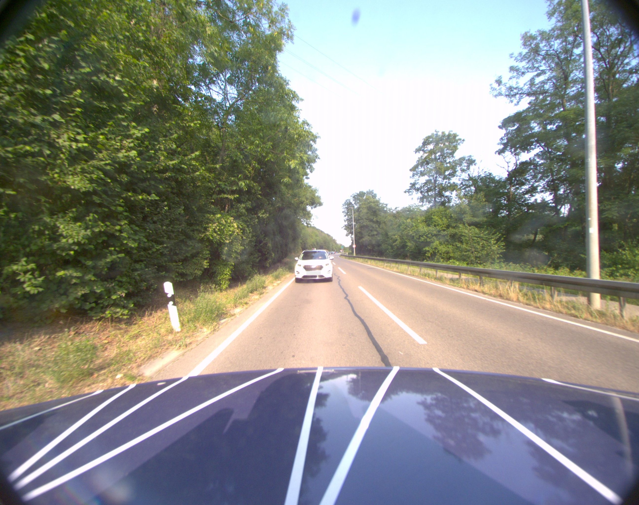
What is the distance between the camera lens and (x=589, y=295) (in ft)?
16.1

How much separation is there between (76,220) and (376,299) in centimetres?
733

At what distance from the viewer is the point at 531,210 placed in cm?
2677

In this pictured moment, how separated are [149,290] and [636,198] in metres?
21.0

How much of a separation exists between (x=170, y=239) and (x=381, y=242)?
1502 inches

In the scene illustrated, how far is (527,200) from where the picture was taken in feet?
73.4

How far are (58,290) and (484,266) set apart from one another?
64.9 feet

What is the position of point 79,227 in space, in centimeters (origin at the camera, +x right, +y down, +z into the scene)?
(-419, -47, 391)

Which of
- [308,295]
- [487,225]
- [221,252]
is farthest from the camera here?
[487,225]

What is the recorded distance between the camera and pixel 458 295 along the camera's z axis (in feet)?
26.2

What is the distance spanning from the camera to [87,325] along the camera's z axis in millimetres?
3991

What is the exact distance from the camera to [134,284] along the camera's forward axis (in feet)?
16.2

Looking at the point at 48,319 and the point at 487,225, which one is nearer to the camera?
the point at 48,319

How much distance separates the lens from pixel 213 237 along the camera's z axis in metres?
7.23

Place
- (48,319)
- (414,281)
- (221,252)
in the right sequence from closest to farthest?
(48,319) < (221,252) < (414,281)

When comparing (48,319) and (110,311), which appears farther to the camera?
(110,311)

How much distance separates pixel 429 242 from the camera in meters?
21.0

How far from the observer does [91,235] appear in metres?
3.62

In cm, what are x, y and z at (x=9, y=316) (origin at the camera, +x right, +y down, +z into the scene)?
(-474, 94, 341)

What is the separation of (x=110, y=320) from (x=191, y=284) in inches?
130

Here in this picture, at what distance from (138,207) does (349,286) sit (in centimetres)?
818

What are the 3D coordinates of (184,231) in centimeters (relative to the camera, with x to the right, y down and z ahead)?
(-404, -71, 665)

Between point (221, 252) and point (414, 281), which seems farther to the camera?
point (414, 281)
